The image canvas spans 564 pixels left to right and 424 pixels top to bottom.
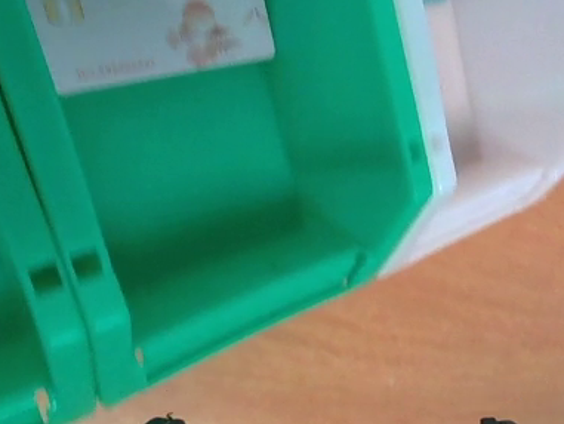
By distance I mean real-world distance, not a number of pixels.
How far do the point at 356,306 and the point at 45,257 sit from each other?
6.89 inches

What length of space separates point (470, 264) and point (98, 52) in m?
0.224

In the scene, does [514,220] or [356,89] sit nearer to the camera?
[356,89]

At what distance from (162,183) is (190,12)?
2.54 inches

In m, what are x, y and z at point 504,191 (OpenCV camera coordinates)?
(0.107, -0.010, 0.272)

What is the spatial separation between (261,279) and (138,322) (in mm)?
46

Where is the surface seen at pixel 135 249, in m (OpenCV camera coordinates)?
(-0.056, 0.015, 0.229)

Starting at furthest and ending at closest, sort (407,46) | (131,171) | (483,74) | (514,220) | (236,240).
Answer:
1. (514,220)
2. (483,74)
3. (236,240)
4. (131,171)
5. (407,46)

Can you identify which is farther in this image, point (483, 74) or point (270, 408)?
point (483, 74)

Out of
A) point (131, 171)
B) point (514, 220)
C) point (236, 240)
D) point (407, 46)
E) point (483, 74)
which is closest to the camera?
point (407, 46)

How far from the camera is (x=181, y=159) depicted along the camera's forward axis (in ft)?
0.777

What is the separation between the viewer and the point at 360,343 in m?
0.287

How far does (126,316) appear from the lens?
0.151 metres

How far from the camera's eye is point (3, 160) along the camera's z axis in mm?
137

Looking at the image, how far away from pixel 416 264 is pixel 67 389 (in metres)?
0.191

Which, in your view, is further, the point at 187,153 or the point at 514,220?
the point at 514,220

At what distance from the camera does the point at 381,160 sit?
0.207 metres

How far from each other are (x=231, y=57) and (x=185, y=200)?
0.059 m

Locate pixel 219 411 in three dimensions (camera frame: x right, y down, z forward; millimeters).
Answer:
(-27, 87, 251)

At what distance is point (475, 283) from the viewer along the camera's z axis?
0.326m

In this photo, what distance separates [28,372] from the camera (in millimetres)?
180

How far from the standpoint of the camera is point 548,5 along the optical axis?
10.28 inches

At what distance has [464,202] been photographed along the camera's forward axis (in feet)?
0.843
